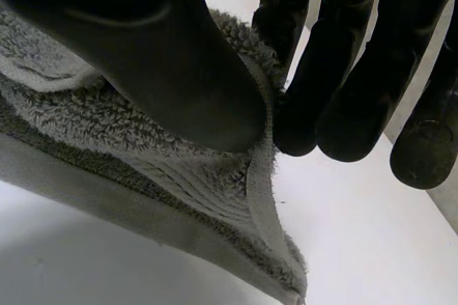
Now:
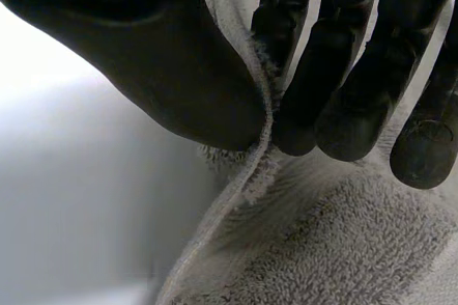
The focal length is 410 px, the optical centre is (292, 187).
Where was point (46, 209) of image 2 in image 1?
out of view
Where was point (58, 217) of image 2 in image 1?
out of view
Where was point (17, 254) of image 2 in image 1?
out of view
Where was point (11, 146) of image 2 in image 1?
out of view
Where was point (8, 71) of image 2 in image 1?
out of view
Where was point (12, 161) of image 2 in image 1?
out of view
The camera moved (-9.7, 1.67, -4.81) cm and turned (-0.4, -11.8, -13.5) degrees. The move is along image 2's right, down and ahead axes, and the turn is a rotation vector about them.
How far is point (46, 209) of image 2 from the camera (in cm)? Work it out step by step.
Match in image 1: out of view, so can't triangulate
Depth ≈ 13.6 cm
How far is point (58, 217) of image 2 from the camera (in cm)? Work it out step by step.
Match in image 1: out of view, so can't triangulate
Depth ≈ 13.7 cm
